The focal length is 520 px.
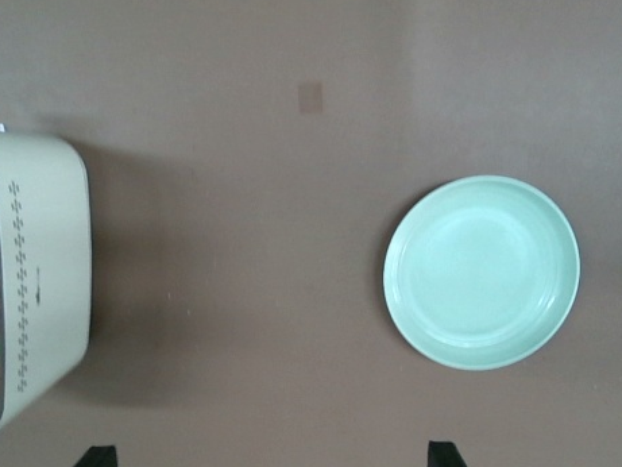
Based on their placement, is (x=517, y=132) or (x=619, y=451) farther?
(x=619, y=451)

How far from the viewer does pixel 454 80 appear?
0.525 m

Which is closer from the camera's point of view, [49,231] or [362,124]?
[49,231]

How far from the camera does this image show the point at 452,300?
0.544 metres

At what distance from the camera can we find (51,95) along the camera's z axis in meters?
0.526

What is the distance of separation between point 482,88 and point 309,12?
0.610 ft

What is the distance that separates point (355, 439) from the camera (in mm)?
573

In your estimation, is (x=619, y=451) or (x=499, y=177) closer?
(x=499, y=177)

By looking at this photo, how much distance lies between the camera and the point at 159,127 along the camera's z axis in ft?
1.741

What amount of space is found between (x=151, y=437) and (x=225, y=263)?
0.714ft

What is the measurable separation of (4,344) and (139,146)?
0.768 feet

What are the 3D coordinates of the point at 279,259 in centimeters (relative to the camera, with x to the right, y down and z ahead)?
(-3.3, 2.8, 54.8)

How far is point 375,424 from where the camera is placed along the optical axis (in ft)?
1.873

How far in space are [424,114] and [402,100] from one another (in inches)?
1.01

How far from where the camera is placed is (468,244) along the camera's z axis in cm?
53.8

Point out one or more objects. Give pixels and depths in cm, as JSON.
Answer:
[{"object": "toaster", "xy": [37, 266], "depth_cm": 42.0}, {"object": "green plate", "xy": [481, 271], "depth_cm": 54.2}]

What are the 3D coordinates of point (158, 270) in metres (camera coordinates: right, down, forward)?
(-0.161, 0.039, 0.549)

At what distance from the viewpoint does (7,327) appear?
38.5cm
